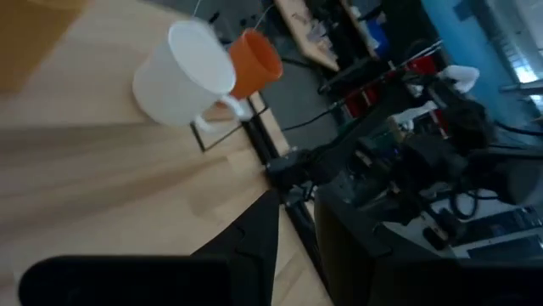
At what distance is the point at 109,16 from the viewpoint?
32.7cm

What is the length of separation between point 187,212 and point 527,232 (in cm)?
517.9

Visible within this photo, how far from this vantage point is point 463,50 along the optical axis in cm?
377.6

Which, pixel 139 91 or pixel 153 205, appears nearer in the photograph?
pixel 139 91

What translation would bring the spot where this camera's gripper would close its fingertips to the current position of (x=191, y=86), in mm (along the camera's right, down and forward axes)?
(-91, -87, 159)

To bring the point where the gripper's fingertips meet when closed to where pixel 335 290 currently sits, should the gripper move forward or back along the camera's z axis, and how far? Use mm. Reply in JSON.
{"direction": "back", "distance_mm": 28}

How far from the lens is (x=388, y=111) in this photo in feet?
2.11

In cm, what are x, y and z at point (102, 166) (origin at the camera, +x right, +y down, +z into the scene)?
(-24.7, 1.5, 39.2)

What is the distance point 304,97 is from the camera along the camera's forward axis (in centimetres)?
366.9

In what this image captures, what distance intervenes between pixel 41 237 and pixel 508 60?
190.29 inches

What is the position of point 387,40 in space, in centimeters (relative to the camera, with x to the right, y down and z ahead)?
(165.0, -167.0, 395.5)

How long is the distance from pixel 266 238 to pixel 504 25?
15.560 feet

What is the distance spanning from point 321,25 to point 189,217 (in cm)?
200.5

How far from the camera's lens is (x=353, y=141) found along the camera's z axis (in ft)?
2.12

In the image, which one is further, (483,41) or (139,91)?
(483,41)

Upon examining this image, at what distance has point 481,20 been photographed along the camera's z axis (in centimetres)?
361.2

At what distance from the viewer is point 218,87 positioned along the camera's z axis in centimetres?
28.9

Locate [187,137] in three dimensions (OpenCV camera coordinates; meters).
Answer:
(-0.172, -0.037, 0.553)

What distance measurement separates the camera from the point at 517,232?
12.910 feet

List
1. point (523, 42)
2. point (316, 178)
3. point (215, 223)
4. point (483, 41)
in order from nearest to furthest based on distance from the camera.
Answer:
point (215, 223), point (316, 178), point (523, 42), point (483, 41)

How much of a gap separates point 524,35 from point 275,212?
4.71 metres

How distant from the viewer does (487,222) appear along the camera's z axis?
4.10m

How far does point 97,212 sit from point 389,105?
0.61m

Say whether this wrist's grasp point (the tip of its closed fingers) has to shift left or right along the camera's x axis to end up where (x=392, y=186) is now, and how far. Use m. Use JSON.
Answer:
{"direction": "right", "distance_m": 0.157}

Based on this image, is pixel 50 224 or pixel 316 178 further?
pixel 316 178

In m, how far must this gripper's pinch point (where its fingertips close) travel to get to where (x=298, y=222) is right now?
0.62

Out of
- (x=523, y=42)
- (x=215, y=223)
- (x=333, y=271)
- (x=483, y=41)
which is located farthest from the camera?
(x=483, y=41)
